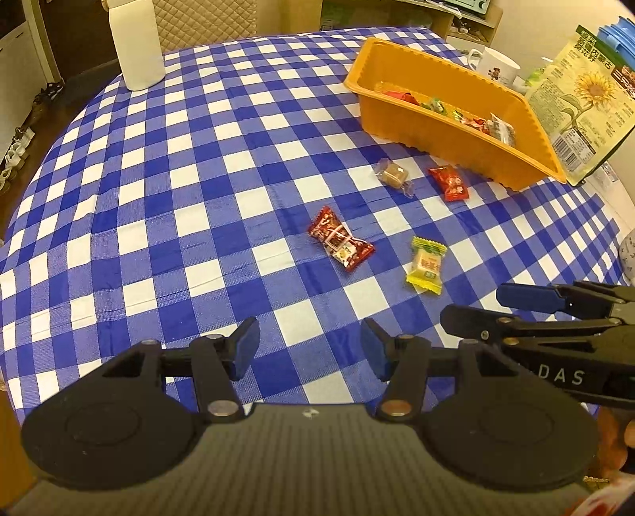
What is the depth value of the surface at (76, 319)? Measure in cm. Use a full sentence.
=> Relative to the camera, the surface at (76, 319) sits at a depth of 18cm.
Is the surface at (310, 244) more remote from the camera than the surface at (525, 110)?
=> No
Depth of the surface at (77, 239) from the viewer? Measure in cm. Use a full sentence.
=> The surface at (77, 239) sits 21cm from the camera.
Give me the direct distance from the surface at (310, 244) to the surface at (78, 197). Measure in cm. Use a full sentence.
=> The real-world distance between the surface at (310, 244) and the surface at (78, 197) is approximately 25cm.
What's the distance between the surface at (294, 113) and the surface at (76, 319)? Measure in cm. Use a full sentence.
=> Measured point to point, the surface at (294, 113) and the surface at (76, 319) are 32cm apart.
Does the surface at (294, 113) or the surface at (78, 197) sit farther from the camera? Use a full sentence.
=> Of the surface at (294, 113) and the surface at (78, 197), the one farther from the camera is the surface at (294, 113).
